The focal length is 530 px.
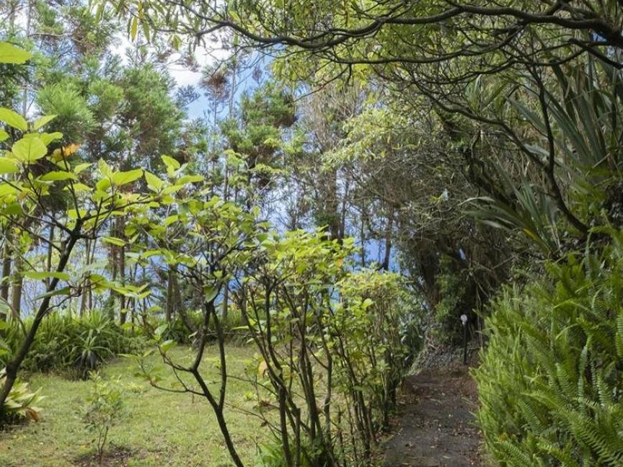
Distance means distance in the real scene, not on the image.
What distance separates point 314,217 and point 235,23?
9.80m

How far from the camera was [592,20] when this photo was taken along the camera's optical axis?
2095mm

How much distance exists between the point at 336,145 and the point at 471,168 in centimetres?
488

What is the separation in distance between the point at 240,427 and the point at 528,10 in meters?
3.78

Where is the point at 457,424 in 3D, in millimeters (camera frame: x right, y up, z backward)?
(1269, -1711, -5040)

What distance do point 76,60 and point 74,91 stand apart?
98.1 inches

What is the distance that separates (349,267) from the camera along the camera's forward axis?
407 centimetres

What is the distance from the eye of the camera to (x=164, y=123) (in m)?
11.4

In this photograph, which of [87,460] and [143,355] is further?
[87,460]

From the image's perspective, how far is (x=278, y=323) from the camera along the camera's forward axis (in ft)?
10.4

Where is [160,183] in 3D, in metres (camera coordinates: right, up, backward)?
(-0.43, 0.14, -1.44)

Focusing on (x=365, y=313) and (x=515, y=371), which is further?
(x=365, y=313)

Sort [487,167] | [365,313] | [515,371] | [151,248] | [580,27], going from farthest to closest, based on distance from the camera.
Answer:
[487,167]
[365,313]
[515,371]
[580,27]
[151,248]

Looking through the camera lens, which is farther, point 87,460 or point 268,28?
point 87,460

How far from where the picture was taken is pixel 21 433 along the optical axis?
167 inches

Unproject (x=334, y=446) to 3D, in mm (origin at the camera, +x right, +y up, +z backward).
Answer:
(126, -1343, -3429)

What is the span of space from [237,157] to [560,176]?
287 cm

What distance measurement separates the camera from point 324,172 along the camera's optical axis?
10.6m

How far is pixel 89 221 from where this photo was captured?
1.17m

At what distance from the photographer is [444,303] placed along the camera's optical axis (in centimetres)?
960

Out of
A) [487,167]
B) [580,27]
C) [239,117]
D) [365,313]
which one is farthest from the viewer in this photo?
[239,117]

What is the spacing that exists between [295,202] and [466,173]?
242 inches

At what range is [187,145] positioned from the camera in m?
12.7
